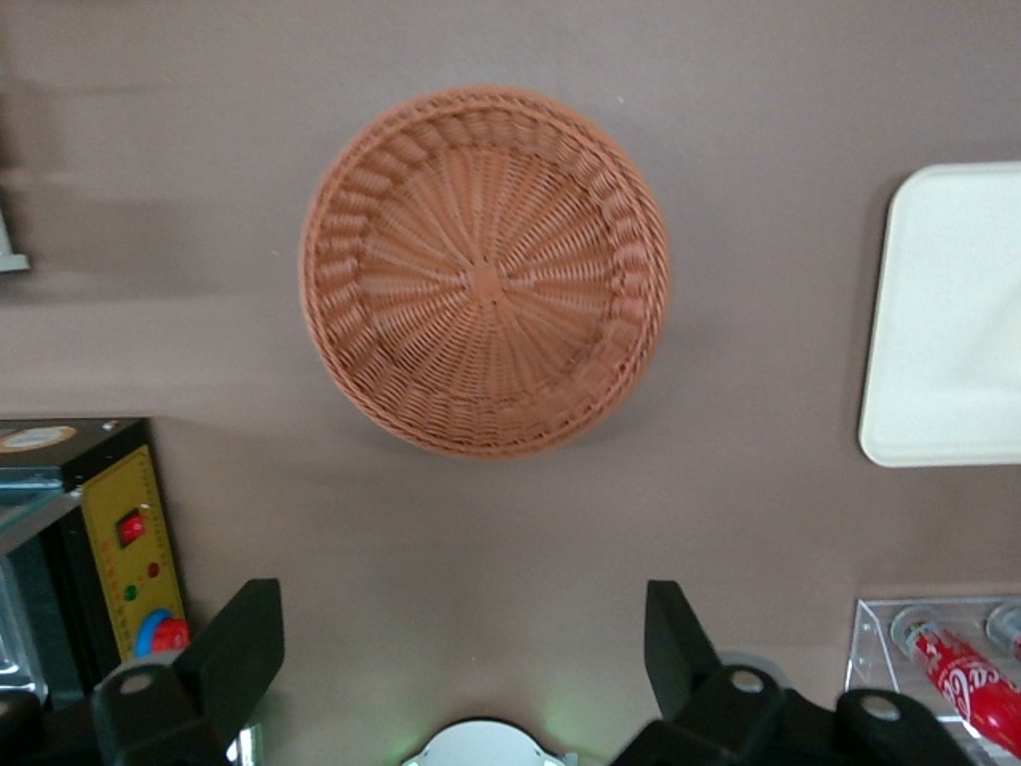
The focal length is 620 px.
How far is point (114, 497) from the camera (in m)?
0.522
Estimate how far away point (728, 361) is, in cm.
56.0
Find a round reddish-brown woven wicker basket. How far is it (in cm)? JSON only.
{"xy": [487, 262], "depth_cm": 52.6}
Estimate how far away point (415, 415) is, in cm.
54.0
